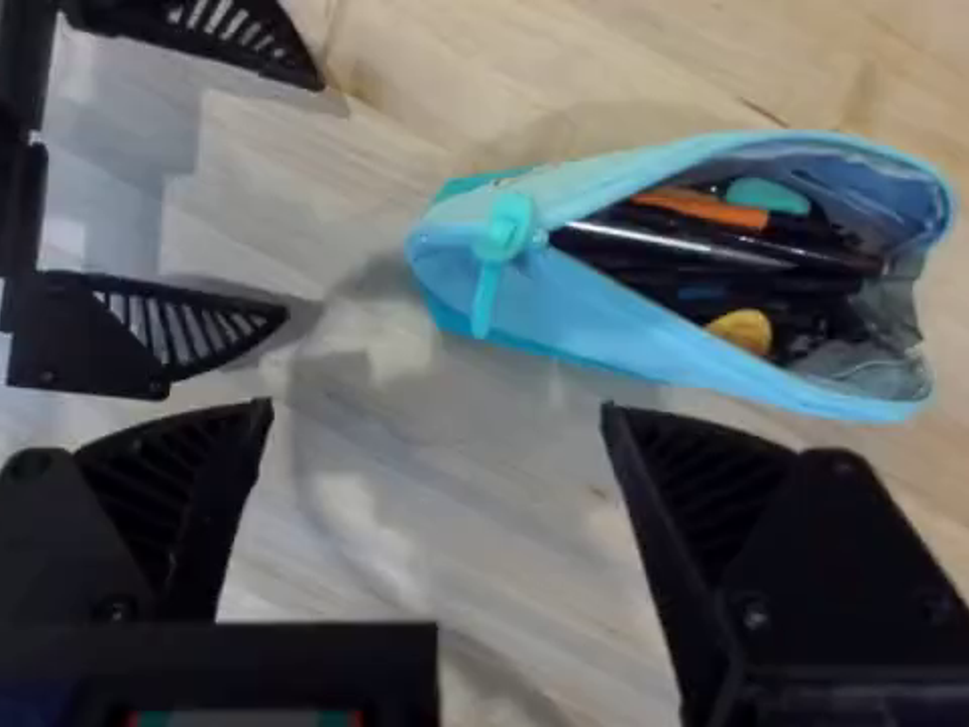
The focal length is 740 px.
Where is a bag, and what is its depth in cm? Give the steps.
Location: (515, 293)
Opposite edges: (440, 191), (912, 293)
Apparent size = √((912 − 440)² + (293 − 191)²) = 483 px
Actual size ≈ 22.0 cm
Distance from the camera = focal length × actual size ÷ apparent size = 740 × 22.0 ÷ 483 = 33.7 cm
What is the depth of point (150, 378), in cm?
26.1
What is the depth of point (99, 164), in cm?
37.7
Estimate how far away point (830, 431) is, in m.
0.387
